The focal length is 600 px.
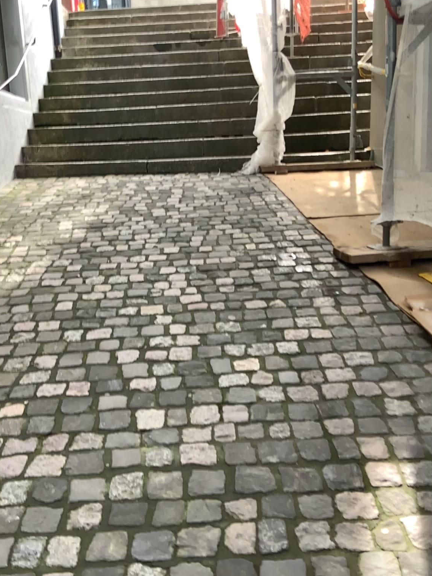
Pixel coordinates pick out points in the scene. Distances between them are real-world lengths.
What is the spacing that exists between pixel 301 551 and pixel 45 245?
2613 millimetres

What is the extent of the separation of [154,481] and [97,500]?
15 cm

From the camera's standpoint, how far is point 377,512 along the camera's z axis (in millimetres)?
1451

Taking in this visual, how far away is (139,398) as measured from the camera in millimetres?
1965

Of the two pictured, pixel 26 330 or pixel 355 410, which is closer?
pixel 355 410

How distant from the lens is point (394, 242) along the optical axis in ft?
10.2

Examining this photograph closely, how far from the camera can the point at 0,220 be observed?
160 inches

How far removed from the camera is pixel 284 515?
1453 millimetres

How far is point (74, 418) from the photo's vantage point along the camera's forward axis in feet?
6.16

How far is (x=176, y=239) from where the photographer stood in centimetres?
353

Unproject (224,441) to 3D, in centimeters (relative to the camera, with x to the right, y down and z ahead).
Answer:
(2, 44, 174)

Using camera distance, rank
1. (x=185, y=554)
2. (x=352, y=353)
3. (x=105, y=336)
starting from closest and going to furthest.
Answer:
(x=185, y=554) < (x=352, y=353) < (x=105, y=336)

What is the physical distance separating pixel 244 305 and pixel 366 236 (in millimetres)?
1066

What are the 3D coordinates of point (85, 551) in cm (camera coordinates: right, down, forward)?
(-30, 60, 137)

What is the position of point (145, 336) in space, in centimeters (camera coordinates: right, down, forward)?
(-28, 19, 238)

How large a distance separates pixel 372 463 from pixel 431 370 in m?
0.58

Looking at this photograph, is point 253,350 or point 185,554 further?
point 253,350

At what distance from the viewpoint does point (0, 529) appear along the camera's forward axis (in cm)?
145

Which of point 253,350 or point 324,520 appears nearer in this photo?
point 324,520

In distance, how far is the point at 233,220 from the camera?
3899mm

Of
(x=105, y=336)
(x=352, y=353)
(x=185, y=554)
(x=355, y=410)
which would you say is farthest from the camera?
(x=105, y=336)

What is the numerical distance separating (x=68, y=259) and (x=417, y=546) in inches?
94.3

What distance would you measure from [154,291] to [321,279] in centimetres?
79
